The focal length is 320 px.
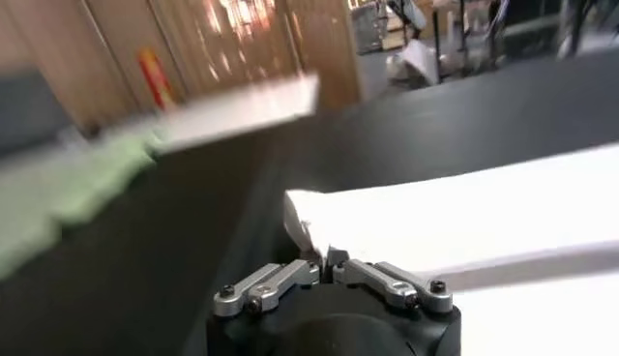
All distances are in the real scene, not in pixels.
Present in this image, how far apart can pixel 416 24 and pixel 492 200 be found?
3.719 metres

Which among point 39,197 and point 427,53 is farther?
point 427,53

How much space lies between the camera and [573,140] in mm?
310

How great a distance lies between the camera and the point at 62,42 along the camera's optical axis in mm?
1260

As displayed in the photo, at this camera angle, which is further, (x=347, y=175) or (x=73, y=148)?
(x=73, y=148)

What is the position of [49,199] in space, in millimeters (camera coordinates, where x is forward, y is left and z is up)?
(583, 482, -39)

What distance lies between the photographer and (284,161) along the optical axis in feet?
1.491

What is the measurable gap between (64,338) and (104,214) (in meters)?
0.240

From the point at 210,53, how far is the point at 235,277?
1.199 m

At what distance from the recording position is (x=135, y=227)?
40.2 cm

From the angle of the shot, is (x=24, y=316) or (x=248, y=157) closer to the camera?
(x=24, y=316)

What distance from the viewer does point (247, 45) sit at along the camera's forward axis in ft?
4.091

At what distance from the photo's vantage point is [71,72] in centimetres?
129.7

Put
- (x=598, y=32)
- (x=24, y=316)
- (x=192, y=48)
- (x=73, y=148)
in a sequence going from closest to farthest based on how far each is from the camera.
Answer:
(x=24, y=316)
(x=73, y=148)
(x=192, y=48)
(x=598, y=32)

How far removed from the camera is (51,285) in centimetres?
34.0

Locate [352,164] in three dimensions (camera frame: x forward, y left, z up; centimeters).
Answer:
(39.0, -5.2, 1.7)

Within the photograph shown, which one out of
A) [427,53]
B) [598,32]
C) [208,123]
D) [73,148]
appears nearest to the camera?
[208,123]

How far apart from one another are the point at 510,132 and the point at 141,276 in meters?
0.421

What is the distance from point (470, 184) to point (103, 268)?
38.5 cm

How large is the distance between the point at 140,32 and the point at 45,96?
0.415m

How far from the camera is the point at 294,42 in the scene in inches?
48.32

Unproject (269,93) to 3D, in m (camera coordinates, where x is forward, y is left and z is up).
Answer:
(0.937, 0.120, 0.252)

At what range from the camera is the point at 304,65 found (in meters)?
1.246
